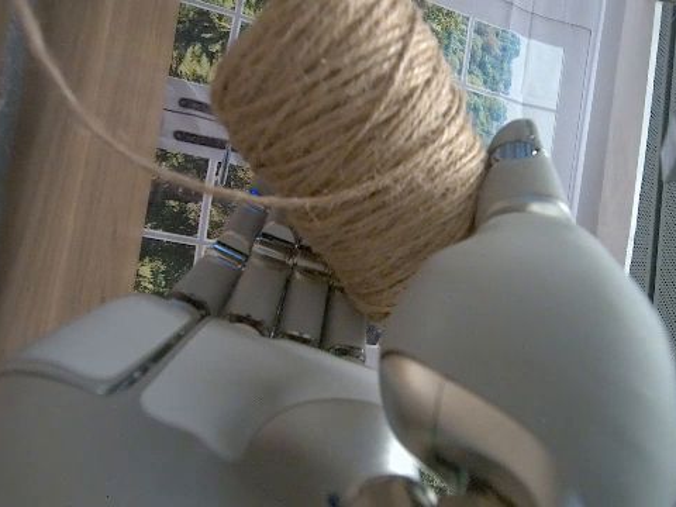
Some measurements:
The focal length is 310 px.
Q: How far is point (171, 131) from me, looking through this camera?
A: 472 mm
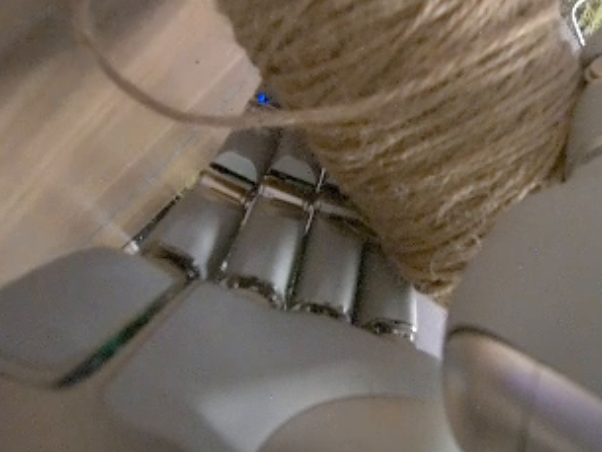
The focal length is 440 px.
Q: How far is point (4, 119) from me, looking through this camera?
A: 174 mm
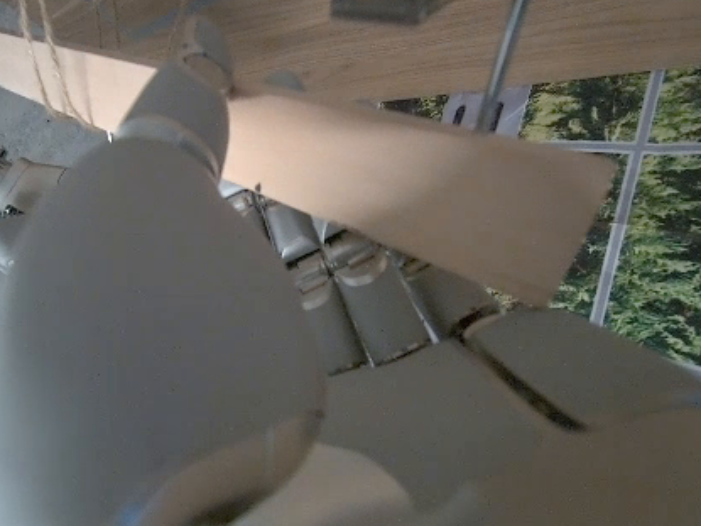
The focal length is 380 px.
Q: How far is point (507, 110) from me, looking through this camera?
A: 542 mm
